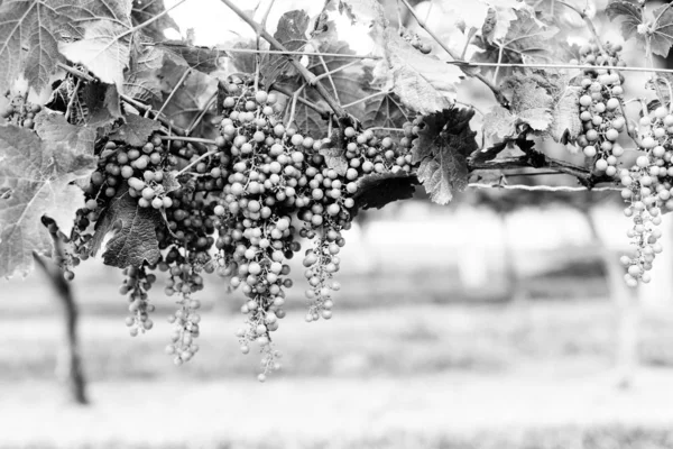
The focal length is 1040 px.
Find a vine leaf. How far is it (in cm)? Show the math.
Position in the image: (444, 153)
Edge pixels: (436, 202), (452, 108)
Apparent size = sqrt((452 - 436)^2 + (202 - 108)^2) = 95 px
Real size: about 11.2 cm
Distance = focal length * real size / apparent size = 1040 * 11.2 / 95 = 122.6 cm
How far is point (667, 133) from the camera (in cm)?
120.2
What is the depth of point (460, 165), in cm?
123.6
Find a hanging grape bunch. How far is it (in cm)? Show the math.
Position in the image: (601, 108)
Edge pixels: (597, 45), (606, 174)
Apparent size = sqrt((606 - 597)^2 + (174 - 45)^2) = 129 px
Real size: about 15.1 cm
Distance = focal length * real size / apparent size = 1040 * 15.1 / 129 = 121.7 cm
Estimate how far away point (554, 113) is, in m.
1.217
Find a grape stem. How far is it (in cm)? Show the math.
Position in the image: (189, 139)
Edge pixels: (159, 136), (214, 141)
Apparent size = sqrt((214 - 159)^2 + (141 - 136)^2) = 55 px
Real size: about 6.5 cm
Distance = focal length * real size / apparent size = 1040 * 6.5 / 55 = 122.9 cm
